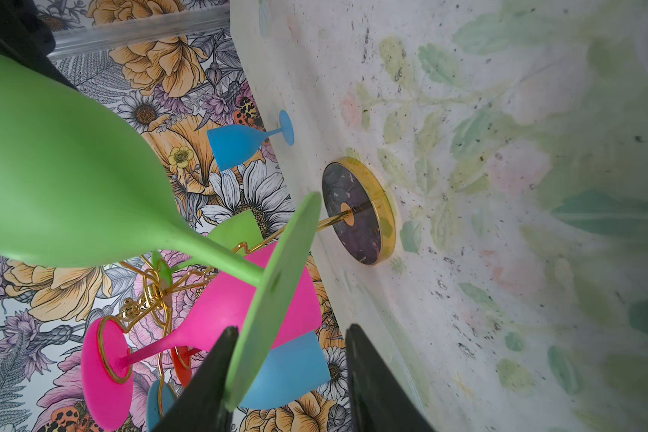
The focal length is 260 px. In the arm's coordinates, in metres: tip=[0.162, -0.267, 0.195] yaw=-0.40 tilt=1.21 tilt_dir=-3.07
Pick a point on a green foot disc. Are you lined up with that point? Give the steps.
Green foot disc: pixel (273, 300)
Spot straight below the gripper: (598, 185)
Error right in the picture: about -0.010 m
Error up in the picture: about 0.019 m, ignoring height (the point only appears below the landing spot because of the viewpoint)
Picture right, in the arm's axes = (cos(yaw), sin(yaw)) = (cos(-0.40), sin(-0.40)) = (0.921, -0.389)
Picture up, in the arm's axes = (-sin(yaw), cos(yaw)) = (0.389, 0.921)
Move = error right * picture right + error up * picture up = -0.010 * (0.921, -0.389) + 0.019 * (0.389, 0.921) = (-0.002, 0.021) m
New position = tip + move = (0.162, -0.267) + (-0.002, 0.021) = (0.160, -0.246) m
Distance to move = sqrt((-0.002)^2 + 0.021^2) = 0.021 m
Lined up (within 0.02 m)? 0.021 >= 0.02, so no
